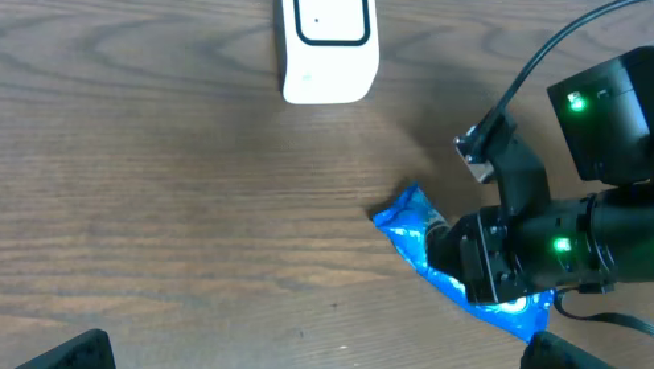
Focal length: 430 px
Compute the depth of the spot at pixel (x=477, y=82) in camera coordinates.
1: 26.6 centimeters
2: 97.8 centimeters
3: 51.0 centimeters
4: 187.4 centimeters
3
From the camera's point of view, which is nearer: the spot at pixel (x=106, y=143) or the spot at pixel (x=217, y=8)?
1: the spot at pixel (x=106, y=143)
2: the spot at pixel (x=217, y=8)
1
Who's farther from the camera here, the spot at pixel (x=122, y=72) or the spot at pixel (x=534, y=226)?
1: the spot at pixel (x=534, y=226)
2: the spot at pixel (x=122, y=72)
2
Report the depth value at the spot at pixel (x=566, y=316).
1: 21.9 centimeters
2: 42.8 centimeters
2
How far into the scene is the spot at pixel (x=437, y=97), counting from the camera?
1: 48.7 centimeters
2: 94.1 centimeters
1
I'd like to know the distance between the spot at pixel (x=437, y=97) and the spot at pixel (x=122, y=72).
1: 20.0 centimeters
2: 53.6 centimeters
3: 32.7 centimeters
3
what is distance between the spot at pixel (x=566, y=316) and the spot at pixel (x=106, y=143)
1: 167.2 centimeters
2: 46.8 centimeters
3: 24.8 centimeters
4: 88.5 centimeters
2
